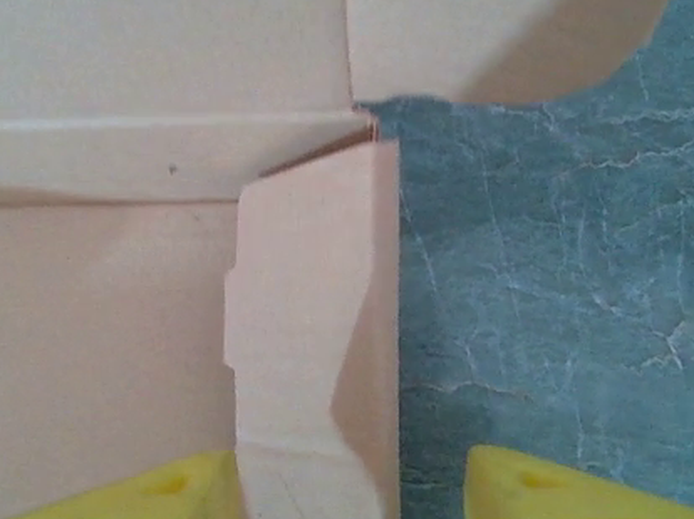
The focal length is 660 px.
How should I move — left/right, up/down — so the gripper aims at the paper box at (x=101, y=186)? Give it in centimetres. Use signs: + is right and down. [-5.5, -1.8]
Question for the scene: gripper goes 5cm ahead in its facing direction — is the paper box still beyond it? (yes/no) Yes.
